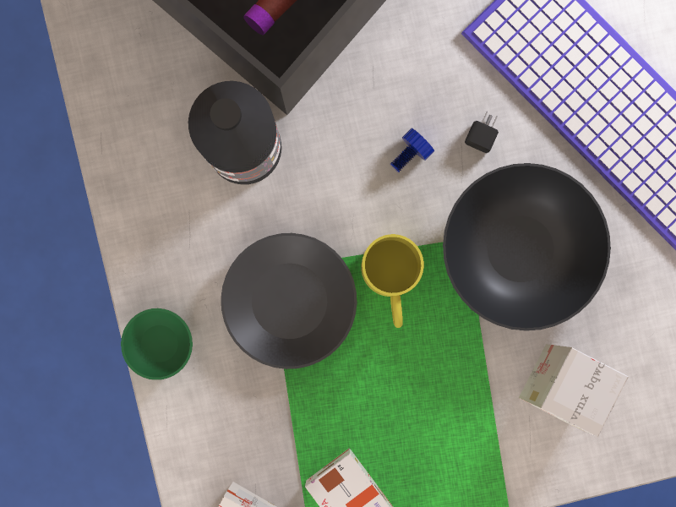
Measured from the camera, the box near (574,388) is 5.4 feet away.
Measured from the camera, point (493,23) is 6.1 feet away.
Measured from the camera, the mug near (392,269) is 6.1 feet away.
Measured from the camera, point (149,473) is 8.9 feet away.
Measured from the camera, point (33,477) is 8.9 feet away.
